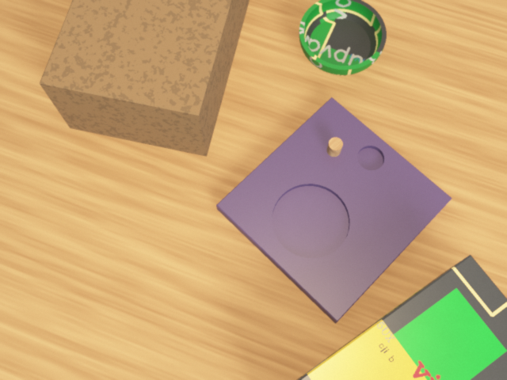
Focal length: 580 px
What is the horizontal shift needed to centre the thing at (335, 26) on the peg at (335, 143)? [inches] 3.1
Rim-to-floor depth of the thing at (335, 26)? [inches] 0.5
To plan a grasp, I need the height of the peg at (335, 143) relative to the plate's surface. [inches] 0.4
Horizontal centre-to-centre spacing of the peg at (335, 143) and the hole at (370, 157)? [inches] 0.9
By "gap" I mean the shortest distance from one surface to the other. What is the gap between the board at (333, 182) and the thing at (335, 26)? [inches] 0.6
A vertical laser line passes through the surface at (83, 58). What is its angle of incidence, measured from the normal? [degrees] 0
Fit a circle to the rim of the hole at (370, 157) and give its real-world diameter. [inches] 0.6
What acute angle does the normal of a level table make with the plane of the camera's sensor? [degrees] 70
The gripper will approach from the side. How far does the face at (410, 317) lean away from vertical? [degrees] 90
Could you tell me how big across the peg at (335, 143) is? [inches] 0.3
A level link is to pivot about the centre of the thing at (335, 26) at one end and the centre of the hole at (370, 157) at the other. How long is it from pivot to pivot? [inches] 3.3
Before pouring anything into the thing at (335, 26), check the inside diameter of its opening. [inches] 1.9
